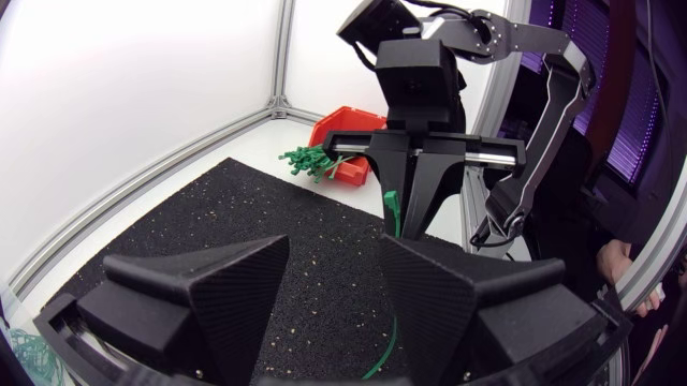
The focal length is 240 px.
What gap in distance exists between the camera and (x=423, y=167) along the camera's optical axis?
146 mm

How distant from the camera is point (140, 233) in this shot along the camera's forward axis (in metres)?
0.331

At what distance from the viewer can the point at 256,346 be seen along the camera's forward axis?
0.219 ft

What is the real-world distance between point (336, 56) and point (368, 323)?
0.753 metres

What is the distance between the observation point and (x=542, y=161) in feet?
0.889

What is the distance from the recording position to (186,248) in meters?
0.337

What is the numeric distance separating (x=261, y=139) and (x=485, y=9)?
804mm

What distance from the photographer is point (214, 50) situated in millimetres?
542

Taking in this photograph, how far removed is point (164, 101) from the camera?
461 millimetres

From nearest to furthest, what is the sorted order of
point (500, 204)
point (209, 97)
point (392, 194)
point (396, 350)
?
point (392, 194) → point (396, 350) → point (500, 204) → point (209, 97)

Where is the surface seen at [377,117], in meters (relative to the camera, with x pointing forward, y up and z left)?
(0.676, 0.165, -0.126)

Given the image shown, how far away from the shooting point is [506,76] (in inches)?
20.84

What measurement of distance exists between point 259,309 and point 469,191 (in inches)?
25.40

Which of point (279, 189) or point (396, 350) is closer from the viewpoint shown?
point (396, 350)

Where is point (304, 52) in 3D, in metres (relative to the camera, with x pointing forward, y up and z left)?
(0.772, 0.431, 0.102)

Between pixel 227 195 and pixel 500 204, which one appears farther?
pixel 227 195

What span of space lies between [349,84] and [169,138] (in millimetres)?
578

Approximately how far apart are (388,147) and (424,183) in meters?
0.038

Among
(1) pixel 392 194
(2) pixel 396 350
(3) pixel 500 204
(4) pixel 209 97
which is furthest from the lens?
(4) pixel 209 97

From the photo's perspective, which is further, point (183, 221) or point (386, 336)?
point (183, 221)

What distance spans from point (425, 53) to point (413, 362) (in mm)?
151

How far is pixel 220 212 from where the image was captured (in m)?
0.421

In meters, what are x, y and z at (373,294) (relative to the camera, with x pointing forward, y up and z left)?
(0.332, -0.180, -0.060)
